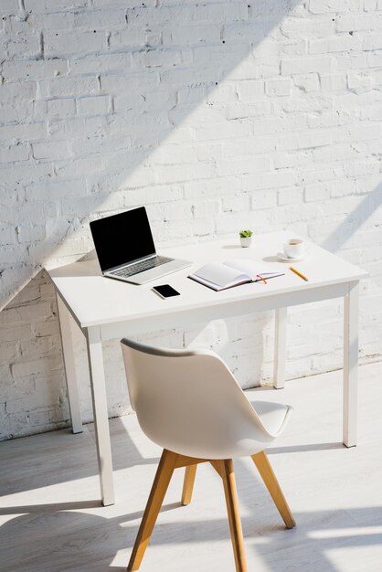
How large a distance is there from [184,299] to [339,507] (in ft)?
2.79

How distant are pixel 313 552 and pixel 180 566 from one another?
0.40 meters

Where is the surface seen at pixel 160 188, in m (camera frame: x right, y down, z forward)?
(-0.12, -0.37, 2.94)

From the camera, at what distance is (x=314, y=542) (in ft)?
7.69

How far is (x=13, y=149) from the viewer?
2715 millimetres

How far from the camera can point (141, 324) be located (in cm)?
242

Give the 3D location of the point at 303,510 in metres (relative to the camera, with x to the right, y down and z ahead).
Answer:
(0.37, 0.73, 2.50)

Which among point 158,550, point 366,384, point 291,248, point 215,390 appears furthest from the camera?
point 366,384

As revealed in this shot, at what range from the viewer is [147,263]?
9.18 feet

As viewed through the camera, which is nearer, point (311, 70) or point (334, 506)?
point (334, 506)

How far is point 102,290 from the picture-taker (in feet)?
8.47

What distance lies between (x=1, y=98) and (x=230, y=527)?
162 cm

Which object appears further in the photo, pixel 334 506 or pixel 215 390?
pixel 334 506

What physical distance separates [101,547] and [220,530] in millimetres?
376

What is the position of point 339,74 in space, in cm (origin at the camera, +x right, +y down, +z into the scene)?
(59, -84, 305)

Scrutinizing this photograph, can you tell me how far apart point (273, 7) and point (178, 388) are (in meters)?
1.63

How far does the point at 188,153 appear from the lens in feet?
9.62

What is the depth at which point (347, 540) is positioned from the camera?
7.69 ft

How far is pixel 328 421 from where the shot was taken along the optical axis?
9.90ft

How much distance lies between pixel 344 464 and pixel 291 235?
931 millimetres

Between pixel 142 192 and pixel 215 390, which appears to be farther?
pixel 142 192

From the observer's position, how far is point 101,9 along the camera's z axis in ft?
8.77

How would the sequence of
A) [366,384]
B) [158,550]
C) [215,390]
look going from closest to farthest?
[215,390] < [158,550] < [366,384]
